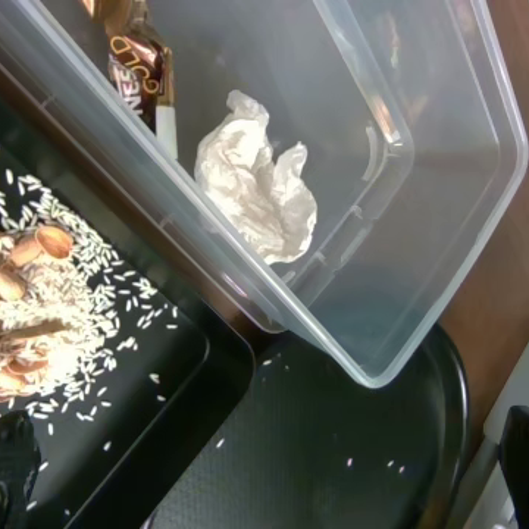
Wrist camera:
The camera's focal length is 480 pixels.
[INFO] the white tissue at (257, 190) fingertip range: 174 millimetres
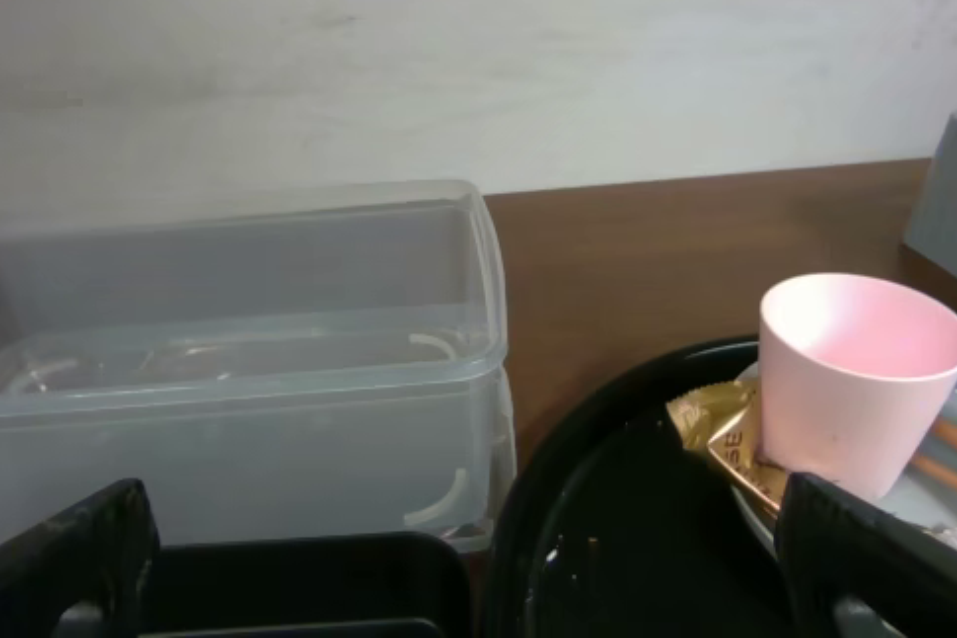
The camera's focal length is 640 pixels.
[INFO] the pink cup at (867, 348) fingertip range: 264 millimetres
